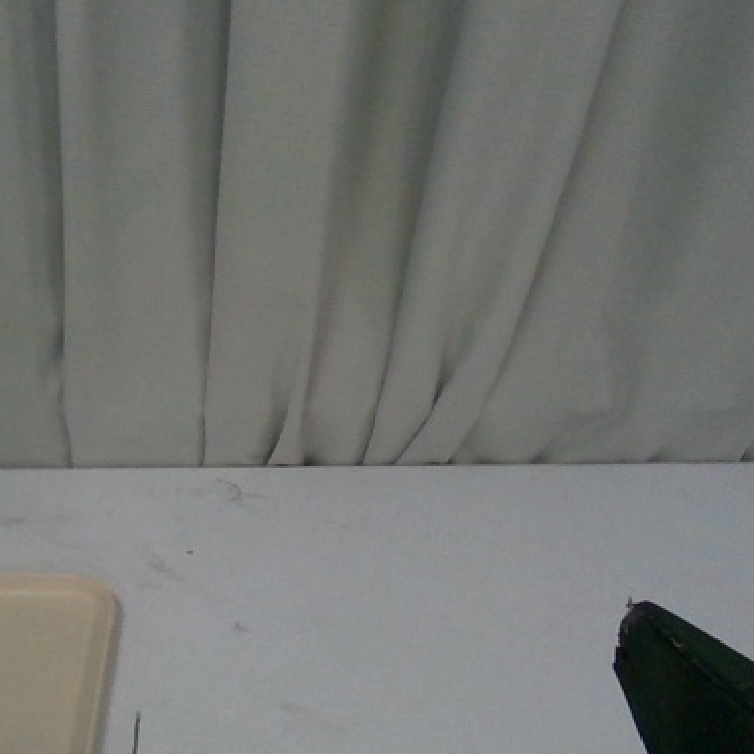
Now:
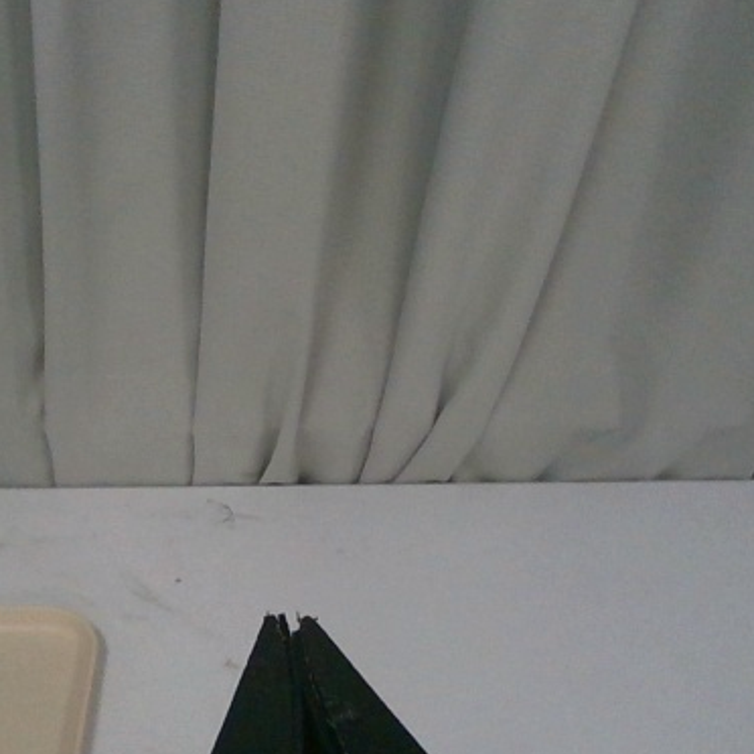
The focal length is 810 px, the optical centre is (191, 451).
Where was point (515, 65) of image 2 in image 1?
[507, 65]
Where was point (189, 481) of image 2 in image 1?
[200, 462]
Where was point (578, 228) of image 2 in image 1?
[568, 218]
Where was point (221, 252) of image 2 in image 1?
[232, 241]
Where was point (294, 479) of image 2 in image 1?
[300, 460]
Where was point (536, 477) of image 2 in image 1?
[531, 459]
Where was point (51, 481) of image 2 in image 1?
[68, 462]
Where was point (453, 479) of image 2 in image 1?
[452, 461]
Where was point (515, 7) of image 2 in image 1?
[506, 11]
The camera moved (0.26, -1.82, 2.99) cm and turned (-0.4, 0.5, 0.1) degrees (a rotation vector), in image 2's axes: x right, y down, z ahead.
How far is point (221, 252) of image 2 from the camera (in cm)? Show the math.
Match in image 1: (232, 241)
Lens distortion: small
Corrected for the turn = (232, 241) rotated by (0.4, -0.5, -0.1) degrees = (225, 235)
Disparity in y = 235 - 252 = -17 px
Pixels from centre = 235 - 451 = -216 px
Depth = (focal length * move down - pixels from centre * move ahead) / disparity = (810 * (-1.82) - (-216) * 2.99) / (-17) = (-1474.2 - (-645.84)) / (-17) = -828.36 / (-17) = 48.7 cm
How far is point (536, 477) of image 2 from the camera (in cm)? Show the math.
Match in image 1: (531, 459)
Lens distortion: small
Corrected for the turn = (531, 459) rotated by (0.4, -0.5, -0.1) degrees = (523, 453)
Disparity in y = 453 - 477 = -24 px
Pixels from centre = 453 - 451 = 2 px
Depth = (focal length * move down - pixels from centre * move ahead) / disparity = (810 * (-1.82) - 2 * 2.99) / (-24) = (-1474.2 - 5.98) / (-24) = -1480.18 / (-24) = 61.7 cm
